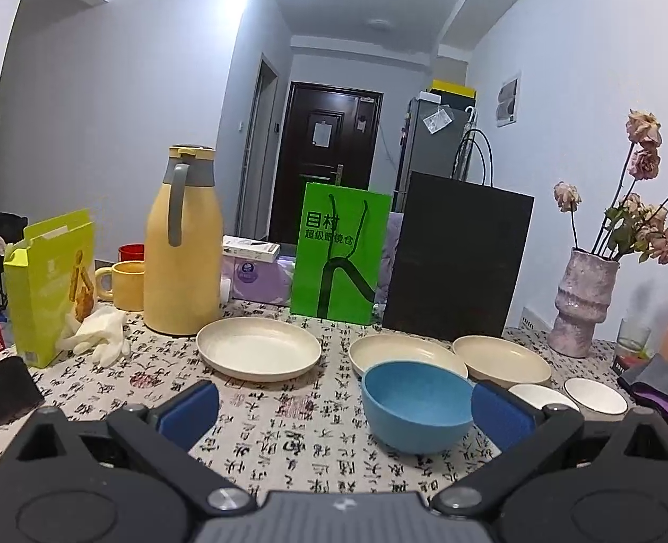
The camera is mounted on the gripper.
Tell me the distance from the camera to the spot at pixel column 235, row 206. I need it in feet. 13 feet
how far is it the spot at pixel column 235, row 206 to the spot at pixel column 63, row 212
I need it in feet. 6 feet
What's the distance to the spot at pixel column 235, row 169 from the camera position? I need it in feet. 12 feet
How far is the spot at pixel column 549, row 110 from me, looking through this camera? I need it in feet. 6 feet
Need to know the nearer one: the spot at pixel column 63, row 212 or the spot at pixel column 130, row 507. the spot at pixel column 130, row 507
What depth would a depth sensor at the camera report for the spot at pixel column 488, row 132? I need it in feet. 9 feet
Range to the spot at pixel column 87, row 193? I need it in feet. 10 feet
